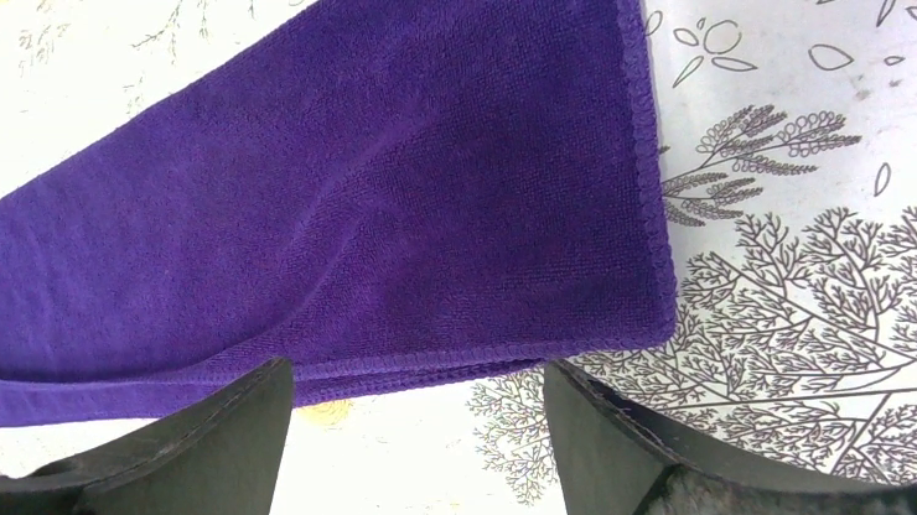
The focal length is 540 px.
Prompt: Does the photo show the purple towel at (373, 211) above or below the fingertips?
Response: above

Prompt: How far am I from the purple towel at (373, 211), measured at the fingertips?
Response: roughly 0.067 meters

